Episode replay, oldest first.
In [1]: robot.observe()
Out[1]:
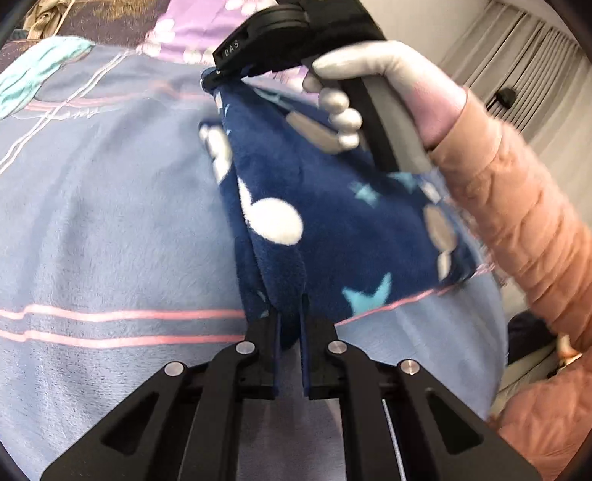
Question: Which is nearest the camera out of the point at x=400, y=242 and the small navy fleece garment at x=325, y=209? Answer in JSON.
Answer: {"answer": "small navy fleece garment at x=325, y=209"}

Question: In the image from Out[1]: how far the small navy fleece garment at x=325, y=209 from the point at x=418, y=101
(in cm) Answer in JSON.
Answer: {"answer_cm": 9.7}

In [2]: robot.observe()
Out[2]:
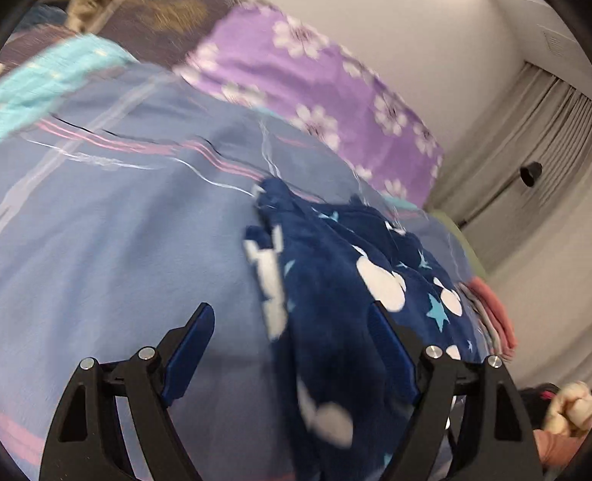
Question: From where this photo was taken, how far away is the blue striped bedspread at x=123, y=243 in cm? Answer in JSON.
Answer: {"answer_cm": 13.2}

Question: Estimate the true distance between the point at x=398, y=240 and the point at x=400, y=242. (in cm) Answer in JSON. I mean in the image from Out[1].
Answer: {"answer_cm": 0.3}

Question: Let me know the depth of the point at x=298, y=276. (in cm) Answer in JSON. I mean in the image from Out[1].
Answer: {"answer_cm": 11.8}

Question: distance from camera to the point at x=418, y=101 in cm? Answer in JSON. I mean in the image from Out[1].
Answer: {"answer_cm": 11.6}

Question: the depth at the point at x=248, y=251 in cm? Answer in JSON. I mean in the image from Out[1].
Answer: {"answer_cm": 12.8}

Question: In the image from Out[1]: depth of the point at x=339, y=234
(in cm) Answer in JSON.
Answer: {"answer_cm": 14.7}

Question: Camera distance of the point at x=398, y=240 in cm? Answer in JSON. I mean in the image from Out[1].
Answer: {"answer_cm": 17.5}

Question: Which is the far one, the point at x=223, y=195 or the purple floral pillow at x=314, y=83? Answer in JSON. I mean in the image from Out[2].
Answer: {"answer": "purple floral pillow at x=314, y=83"}

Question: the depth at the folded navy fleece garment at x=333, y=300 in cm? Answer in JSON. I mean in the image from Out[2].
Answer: {"answer_cm": 14.9}

